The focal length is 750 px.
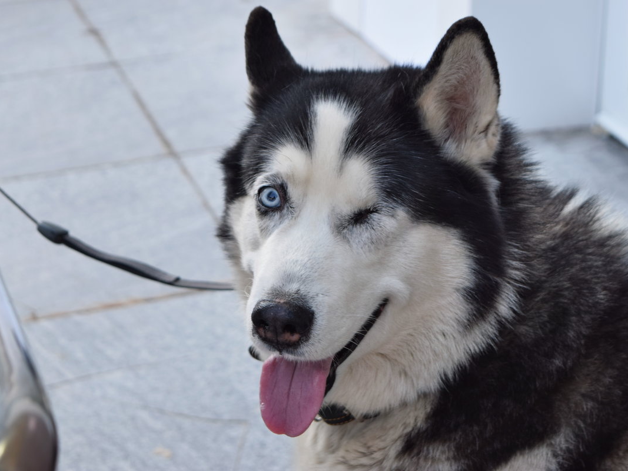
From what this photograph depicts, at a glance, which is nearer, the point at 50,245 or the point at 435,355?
the point at 435,355

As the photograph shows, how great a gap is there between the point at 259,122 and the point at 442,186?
27.7 inches

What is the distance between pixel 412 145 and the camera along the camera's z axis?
89.4 inches

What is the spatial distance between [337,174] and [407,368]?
2.09 ft

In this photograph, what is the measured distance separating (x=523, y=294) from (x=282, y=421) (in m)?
0.83

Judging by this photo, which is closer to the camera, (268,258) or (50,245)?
(268,258)

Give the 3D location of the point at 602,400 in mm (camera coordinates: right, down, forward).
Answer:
(821, 467, 2117)

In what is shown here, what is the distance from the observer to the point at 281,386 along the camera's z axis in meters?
2.29

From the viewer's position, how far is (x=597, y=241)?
2357mm

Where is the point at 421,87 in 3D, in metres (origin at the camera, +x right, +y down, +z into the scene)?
(0.32, -0.44, 2.24)

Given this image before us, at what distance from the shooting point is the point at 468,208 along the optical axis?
2203mm

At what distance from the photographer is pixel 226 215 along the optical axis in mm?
2588

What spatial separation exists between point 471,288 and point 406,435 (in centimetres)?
50

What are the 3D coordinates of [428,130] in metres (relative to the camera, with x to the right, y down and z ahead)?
(0.35, -0.32, 2.29)

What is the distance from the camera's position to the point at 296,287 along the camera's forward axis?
6.75 feet

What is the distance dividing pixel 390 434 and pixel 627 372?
0.72 metres

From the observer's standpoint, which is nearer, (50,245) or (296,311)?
(296,311)

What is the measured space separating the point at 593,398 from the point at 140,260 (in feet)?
10.6

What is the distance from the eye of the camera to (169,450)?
11.1 feet

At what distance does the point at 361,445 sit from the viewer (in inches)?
93.0

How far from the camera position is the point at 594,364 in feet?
7.12
